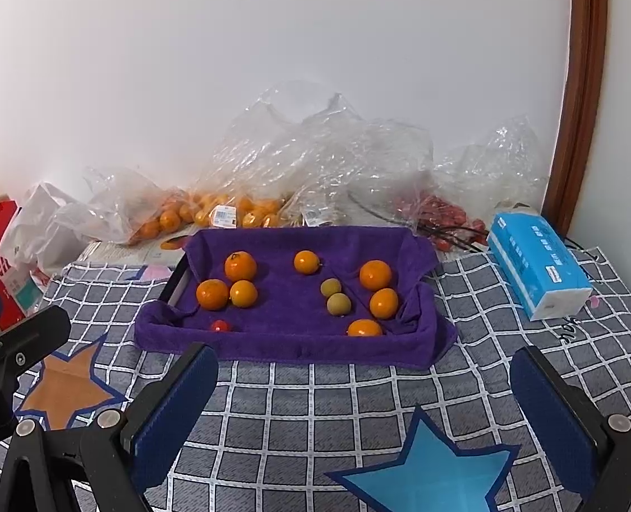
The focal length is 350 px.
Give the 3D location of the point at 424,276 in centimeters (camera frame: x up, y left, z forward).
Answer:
(-2.8, -14.4, 44.4)

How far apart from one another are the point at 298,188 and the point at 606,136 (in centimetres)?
56.3

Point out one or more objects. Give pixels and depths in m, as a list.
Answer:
- blue star [430, 489]: 0.228 m

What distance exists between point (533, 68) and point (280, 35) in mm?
454

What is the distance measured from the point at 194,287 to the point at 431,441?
352 mm

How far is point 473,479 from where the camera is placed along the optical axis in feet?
0.74

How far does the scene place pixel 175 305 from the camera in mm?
433

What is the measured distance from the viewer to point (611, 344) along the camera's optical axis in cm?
29.4

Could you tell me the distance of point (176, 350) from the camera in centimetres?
37.3

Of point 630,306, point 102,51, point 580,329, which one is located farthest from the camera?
point 102,51

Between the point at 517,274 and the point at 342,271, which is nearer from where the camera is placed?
the point at 517,274

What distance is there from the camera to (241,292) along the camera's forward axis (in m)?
0.42

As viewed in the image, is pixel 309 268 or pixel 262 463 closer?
pixel 262 463

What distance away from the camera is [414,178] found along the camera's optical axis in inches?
17.62

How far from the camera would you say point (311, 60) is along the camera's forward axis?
509 mm

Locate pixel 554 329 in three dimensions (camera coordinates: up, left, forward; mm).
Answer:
(-93, -286, 338)

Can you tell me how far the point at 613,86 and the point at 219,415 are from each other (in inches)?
29.78

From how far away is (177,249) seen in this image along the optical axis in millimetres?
553
